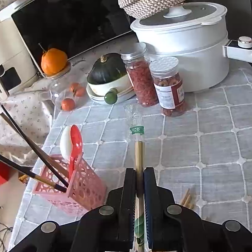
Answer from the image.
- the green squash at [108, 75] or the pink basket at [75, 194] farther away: green squash
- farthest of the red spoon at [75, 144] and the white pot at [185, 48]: white pot
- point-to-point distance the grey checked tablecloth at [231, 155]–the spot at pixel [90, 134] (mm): 312
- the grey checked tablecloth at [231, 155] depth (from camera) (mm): 282
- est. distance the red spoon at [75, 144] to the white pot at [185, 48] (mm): 270
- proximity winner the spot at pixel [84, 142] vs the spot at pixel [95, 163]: spot at pixel [95, 163]
